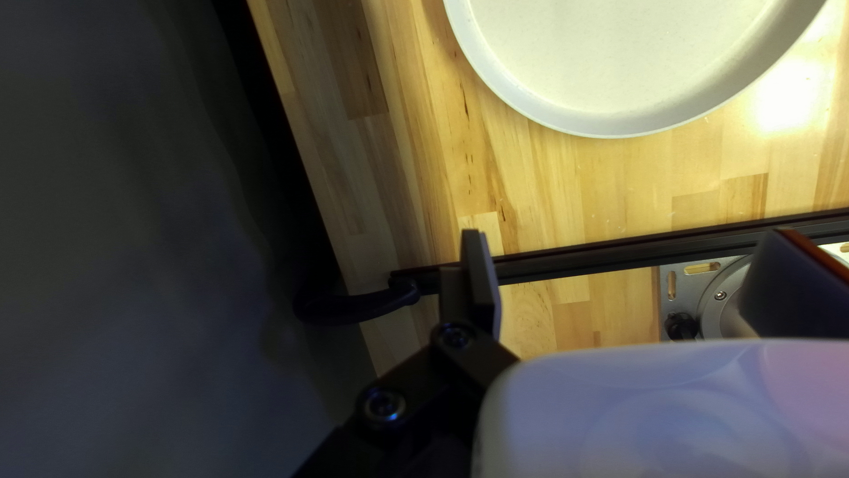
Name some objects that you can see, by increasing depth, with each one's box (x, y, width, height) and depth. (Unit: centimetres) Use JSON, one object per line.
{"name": "white round plate", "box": [444, 0, 380, 138], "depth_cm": 34.1}
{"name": "black metal rail", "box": [391, 208, 458, 87], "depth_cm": 37.2}
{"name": "black clamp handle", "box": [293, 278, 128, 48], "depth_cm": 43.0}

